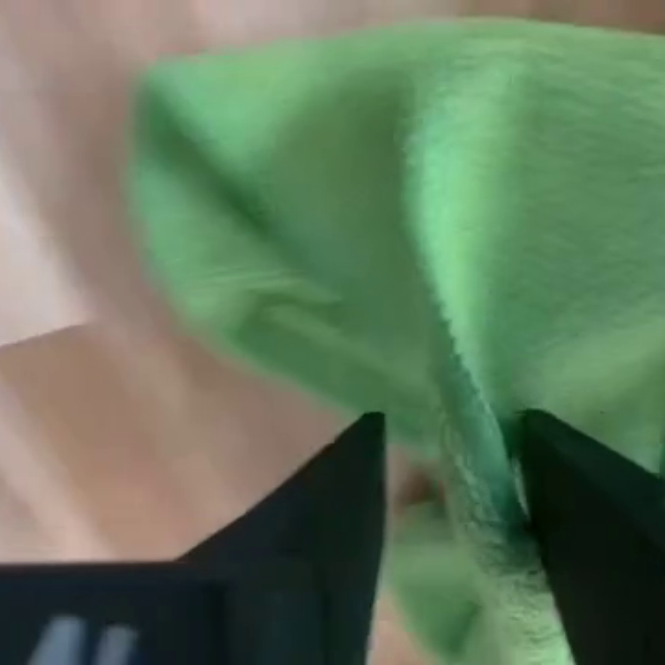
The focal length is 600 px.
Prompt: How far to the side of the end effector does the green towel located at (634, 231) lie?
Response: Probably 3.5 centimeters to the right.

